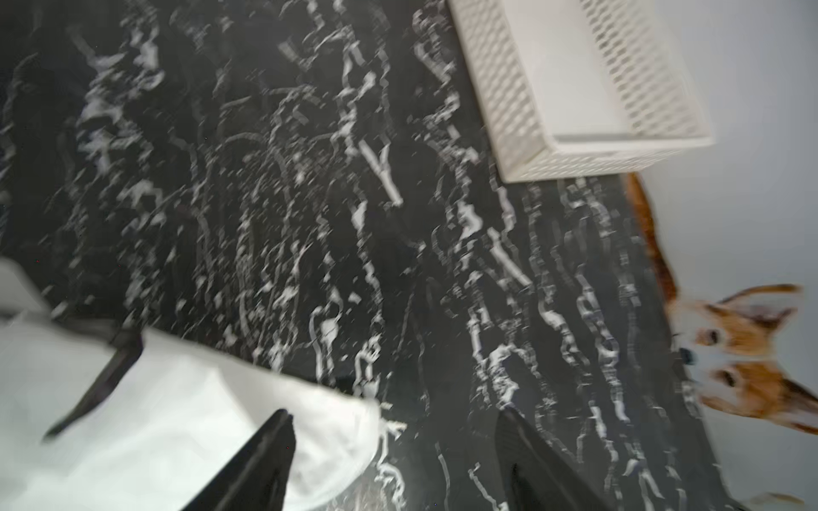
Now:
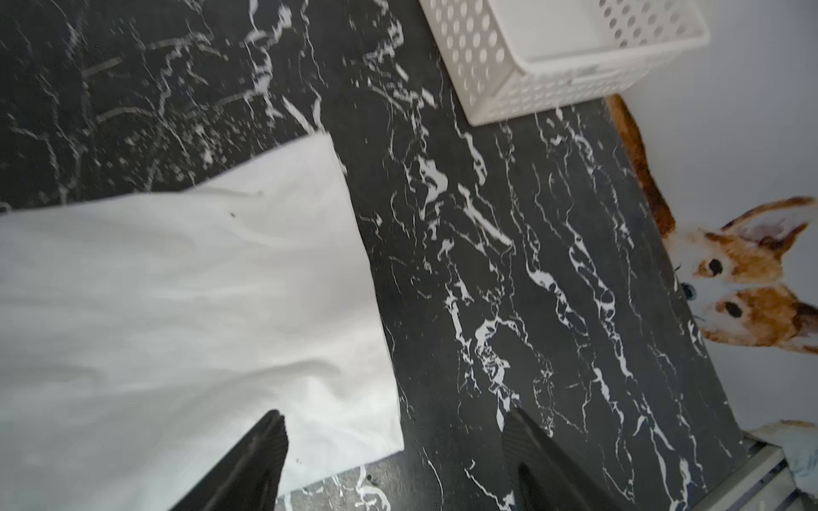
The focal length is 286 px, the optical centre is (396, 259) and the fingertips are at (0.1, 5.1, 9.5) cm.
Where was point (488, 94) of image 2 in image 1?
[522, 161]
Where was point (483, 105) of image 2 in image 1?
[517, 168]
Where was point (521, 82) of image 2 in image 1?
[550, 155]
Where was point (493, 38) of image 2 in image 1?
[531, 120]
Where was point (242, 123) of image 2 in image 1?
[327, 156]
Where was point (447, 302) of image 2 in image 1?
[469, 324]
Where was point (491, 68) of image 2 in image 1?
[527, 141]
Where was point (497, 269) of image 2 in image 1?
[515, 304]
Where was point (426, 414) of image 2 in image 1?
[442, 416]
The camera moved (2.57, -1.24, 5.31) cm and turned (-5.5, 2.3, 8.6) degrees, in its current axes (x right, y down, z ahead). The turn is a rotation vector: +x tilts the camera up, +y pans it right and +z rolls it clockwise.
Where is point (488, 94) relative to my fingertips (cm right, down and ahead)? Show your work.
In image 1: (522, 161)
Lens distortion: small, but non-square pixels can throw off triangulation
Estimated depth ≈ 25.4 cm
Right of the camera ≈ 8.1 cm
Down from the camera ≈ -13.6 cm
From the fingertips = (right, down, depth) - fingertips = (8.1, -13.6, 25.4) - (0.1, 5.1, 9.5) = (8.0, -18.7, 15.9) cm
Between the fingers? no
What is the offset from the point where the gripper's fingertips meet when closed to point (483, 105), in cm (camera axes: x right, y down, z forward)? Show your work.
In image 1: (517, 168)
Lens distortion: small, but non-square pixels can throw off triangulation
Estimated depth ≈ 26.5 cm
Right of the camera ≈ 8.0 cm
Down from the camera ≈ -13.3 cm
From the fingertips = (right, down, depth) - fingertips = (8.0, -13.3, 26.5) - (0.1, 5.1, 9.5) = (7.9, -18.4, 17.0) cm
Between the fingers? no
